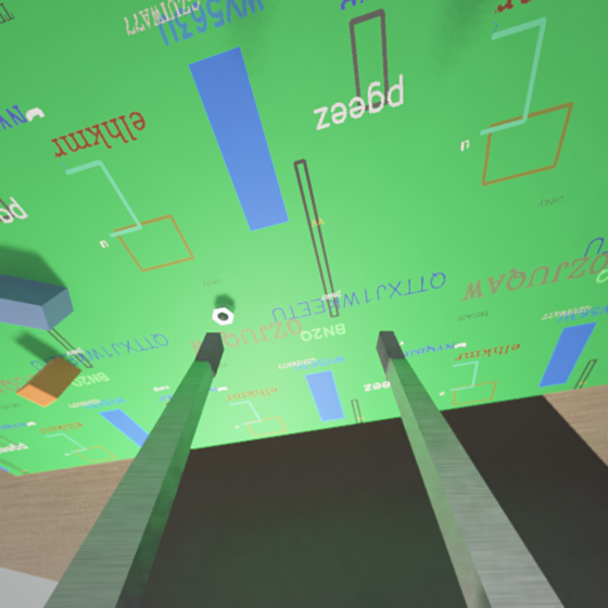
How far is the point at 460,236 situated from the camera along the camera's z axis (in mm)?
229

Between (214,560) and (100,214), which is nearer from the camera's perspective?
(100,214)

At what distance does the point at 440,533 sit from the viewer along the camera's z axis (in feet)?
1.519

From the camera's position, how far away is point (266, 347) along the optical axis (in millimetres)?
302

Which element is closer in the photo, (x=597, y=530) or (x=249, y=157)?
(x=249, y=157)

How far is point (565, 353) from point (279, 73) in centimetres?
42.5

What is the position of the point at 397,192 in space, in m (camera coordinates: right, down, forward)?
(0.076, -0.090, 0.207)

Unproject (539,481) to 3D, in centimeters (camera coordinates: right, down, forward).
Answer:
(44.5, 33.6, 48.7)

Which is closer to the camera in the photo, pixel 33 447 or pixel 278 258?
pixel 278 258

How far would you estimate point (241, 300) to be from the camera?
0.263 m

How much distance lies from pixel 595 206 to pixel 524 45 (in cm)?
14.6

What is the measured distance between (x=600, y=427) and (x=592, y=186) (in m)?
2.227

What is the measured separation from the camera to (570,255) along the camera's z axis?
0.793ft

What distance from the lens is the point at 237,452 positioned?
0.679m

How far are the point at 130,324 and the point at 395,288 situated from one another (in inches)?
11.12

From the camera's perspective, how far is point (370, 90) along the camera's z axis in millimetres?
171

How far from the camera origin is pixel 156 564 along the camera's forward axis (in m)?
0.529
